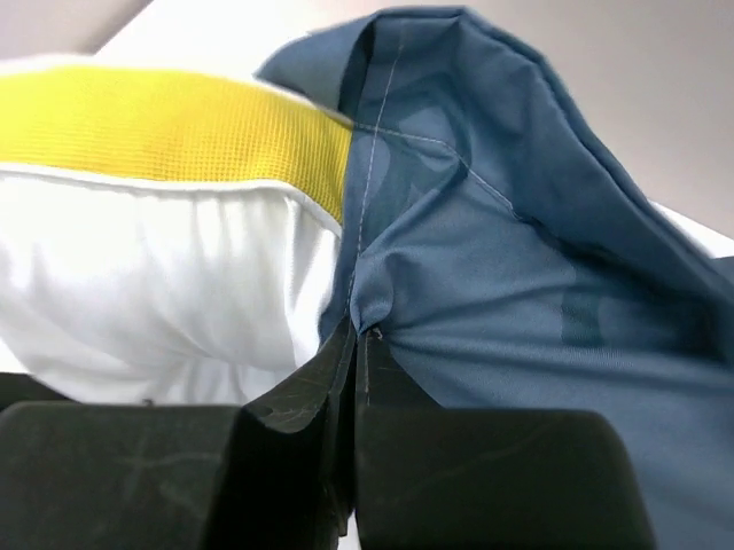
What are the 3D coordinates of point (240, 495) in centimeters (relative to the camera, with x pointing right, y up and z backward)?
(-1.0, -1.7, -3.4)

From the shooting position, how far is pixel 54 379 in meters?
0.201

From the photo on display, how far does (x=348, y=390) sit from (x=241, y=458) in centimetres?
5.6

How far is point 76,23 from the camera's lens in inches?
23.64

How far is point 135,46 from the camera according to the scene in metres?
0.630

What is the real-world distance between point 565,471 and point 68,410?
0.036 metres

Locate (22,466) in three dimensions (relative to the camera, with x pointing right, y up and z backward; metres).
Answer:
(-0.024, -0.013, -0.031)

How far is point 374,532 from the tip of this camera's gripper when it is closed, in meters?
0.121

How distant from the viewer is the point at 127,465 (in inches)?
1.23

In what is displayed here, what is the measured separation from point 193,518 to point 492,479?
0.065 feet

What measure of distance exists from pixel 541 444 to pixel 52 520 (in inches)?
1.31

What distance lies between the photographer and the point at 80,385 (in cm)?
20.6

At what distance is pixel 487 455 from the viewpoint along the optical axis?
3.1 centimetres

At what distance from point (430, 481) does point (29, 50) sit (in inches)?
29.77

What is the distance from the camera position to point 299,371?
0.317ft

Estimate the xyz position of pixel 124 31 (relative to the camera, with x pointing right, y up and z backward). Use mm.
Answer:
(-358, 353, -640)

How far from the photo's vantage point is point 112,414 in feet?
0.111

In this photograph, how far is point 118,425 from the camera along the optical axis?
33 mm

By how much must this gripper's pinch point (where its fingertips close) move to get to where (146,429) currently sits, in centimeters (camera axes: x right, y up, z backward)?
(-1.1, 0.8, 11.6)
